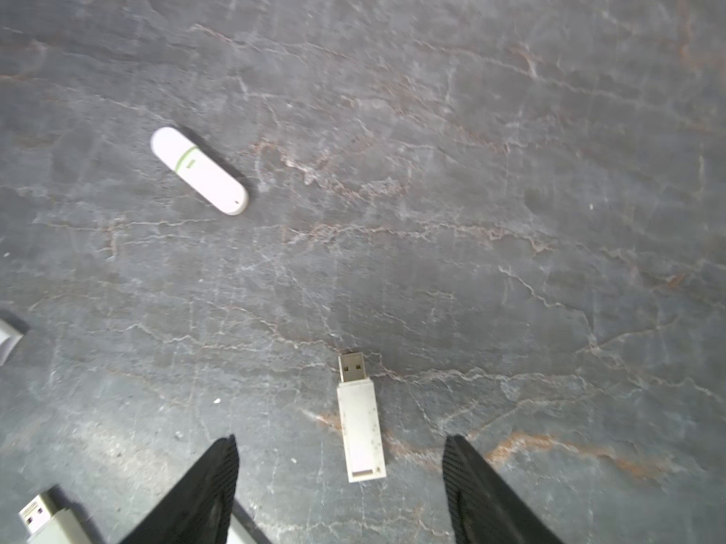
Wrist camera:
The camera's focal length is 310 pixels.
To be level with the white usb drive at pixel (360, 416), the gripper must still advance 0.041 m.
Compared with the fingertips, the white usb drive at pixel (360, 416) sits off to the side by 0.008 m to the right.
